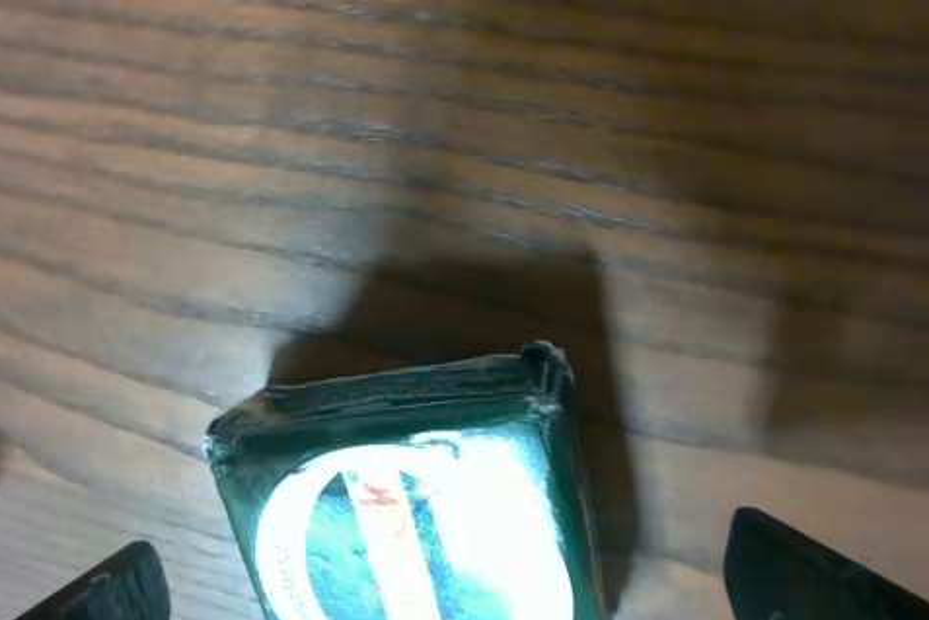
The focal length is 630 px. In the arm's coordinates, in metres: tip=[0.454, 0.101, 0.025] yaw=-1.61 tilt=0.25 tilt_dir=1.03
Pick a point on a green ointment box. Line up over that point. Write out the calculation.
Green ointment box: pixel (402, 488)
Where the gripper would land: (432, 555)
Gap right in the image ≈ -0.005 m
Gap up in the image ≈ 0.012 m
Image right, in the arm's axes = (cos(yaw), sin(yaw)) = (cos(-1.61), sin(-1.61)) = (-0.039, -0.999)
Image up, in the arm's axes = (-sin(yaw), cos(yaw)) = (0.999, -0.039)
Move = gap right * image right + gap up * image up = -0.005 * (-0.039, -0.999) + 0.012 * (0.999, -0.039) = (0.012, 0.005) m
New position = tip + move = (0.454, 0.101) + (0.012, 0.005) = (0.466, 0.106) m
Distance to move = sqrt(0.012^2 + 0.005^2) = 0.013 m
Lined up before the move (within 0.02 m)? 0.013 < 0.02, so yes
